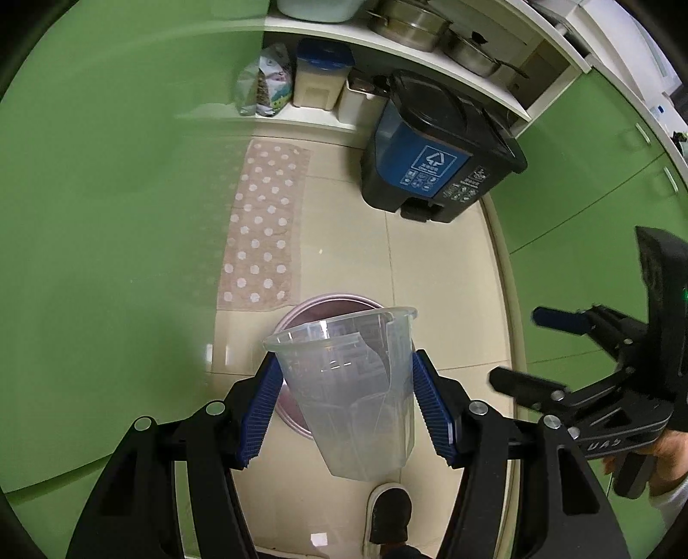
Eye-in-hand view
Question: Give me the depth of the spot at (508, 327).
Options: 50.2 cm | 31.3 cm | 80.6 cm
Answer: 80.6 cm

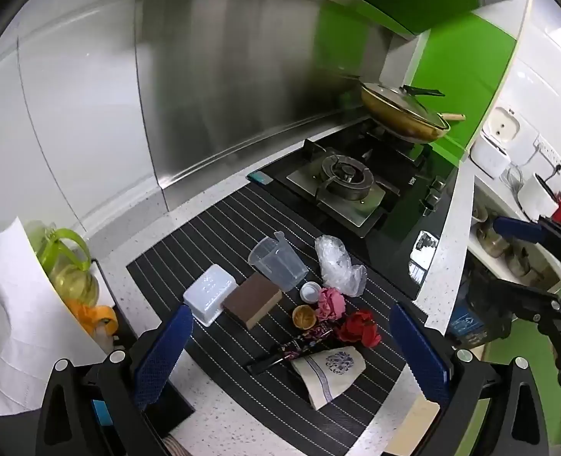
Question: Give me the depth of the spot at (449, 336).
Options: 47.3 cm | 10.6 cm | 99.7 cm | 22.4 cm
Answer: 99.7 cm

